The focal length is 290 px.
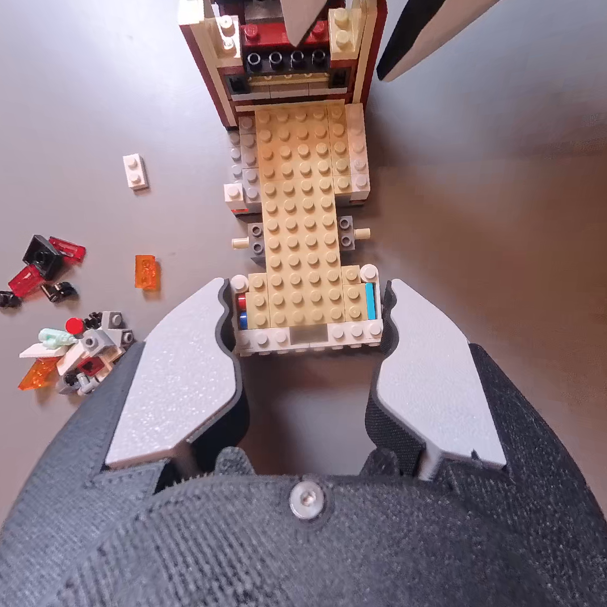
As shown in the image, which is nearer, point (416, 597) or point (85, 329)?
point (416, 597)

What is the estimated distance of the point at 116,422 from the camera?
0.220 feet

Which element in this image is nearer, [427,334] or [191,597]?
[191,597]

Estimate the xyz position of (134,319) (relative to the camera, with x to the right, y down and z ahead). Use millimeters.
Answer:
(-83, 7, 146)

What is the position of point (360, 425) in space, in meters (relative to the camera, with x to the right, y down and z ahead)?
(0.028, 0.059, 0.143)

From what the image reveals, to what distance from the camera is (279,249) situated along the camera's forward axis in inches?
5.03

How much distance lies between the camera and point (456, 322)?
0.471 ft

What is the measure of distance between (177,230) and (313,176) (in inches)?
2.88

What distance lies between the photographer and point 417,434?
64 millimetres

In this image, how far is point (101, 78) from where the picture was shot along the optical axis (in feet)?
0.49

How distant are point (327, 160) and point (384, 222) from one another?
42mm

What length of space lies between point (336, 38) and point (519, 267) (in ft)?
0.43

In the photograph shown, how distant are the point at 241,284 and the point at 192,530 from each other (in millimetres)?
91

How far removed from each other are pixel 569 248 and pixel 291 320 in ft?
0.47

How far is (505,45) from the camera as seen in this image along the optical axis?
0.15 meters

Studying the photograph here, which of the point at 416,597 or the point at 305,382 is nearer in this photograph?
the point at 416,597

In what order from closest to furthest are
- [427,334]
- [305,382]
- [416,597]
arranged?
[416,597]
[427,334]
[305,382]

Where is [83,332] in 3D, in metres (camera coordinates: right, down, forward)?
(-0.108, 0.014, 0.146)

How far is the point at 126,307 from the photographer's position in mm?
147

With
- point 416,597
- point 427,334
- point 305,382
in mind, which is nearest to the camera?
point 416,597

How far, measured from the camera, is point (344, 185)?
127 millimetres

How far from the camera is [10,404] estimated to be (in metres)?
0.14

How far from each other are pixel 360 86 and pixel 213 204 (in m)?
0.09
